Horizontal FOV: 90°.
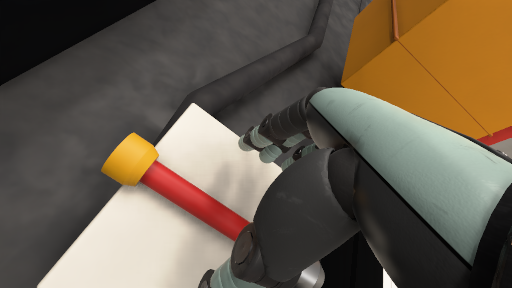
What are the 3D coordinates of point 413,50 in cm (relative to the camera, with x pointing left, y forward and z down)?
(-18.8, 30.8, -11.1)

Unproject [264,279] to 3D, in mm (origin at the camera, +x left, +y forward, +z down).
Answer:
(-3, 92, 48)

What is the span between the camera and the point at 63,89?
248mm

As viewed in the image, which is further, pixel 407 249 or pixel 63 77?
pixel 63 77

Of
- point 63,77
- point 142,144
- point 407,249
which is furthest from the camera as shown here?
point 63,77

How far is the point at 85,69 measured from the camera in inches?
10.58

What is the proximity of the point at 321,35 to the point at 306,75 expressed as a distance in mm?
105

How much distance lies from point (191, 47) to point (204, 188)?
24.7 centimetres

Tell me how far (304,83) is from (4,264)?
0.456 m

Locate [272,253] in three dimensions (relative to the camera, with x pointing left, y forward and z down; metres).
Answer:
(-0.005, 0.085, 0.036)

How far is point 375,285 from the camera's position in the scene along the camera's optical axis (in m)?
0.243

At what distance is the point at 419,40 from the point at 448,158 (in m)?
0.310

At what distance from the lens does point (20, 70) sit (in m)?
0.229

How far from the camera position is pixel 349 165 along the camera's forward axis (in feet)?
0.242

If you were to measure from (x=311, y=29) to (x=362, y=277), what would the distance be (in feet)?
1.584

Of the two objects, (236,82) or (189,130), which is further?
(236,82)

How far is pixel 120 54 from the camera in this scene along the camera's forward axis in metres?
0.300

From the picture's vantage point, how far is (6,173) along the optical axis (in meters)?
0.198

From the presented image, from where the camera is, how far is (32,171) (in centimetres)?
20.7

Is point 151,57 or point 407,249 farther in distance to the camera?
point 151,57

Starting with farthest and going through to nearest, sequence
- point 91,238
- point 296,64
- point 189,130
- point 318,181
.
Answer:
1. point 296,64
2. point 189,130
3. point 91,238
4. point 318,181

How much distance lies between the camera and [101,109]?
0.259 metres

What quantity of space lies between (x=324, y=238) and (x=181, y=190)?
121 mm
